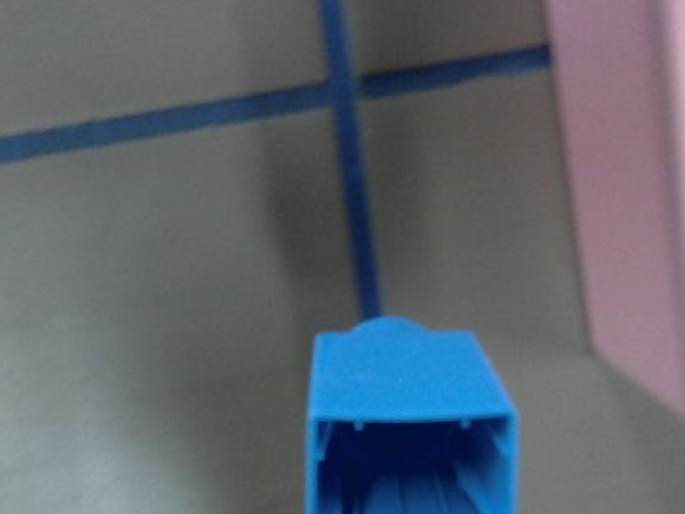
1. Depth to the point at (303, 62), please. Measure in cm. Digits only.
30.8
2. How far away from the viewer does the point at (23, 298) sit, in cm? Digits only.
31.6
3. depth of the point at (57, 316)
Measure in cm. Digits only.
31.9
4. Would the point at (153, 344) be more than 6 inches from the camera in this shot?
yes
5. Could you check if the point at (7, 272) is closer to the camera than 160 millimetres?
no
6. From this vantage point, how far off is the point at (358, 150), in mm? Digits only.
317
